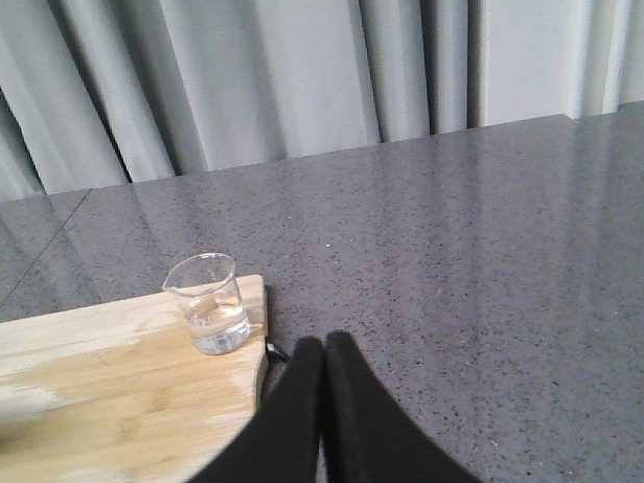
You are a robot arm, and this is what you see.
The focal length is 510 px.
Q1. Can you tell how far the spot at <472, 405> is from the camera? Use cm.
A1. ~33.0 centimetres.

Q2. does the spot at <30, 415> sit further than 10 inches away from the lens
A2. Yes.

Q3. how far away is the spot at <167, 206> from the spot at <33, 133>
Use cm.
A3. ~22.1 centimetres.

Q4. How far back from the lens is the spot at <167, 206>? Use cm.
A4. ~65.3 centimetres.

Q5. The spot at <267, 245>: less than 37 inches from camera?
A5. Yes.

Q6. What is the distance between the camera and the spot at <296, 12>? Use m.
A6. ~0.637 metres.

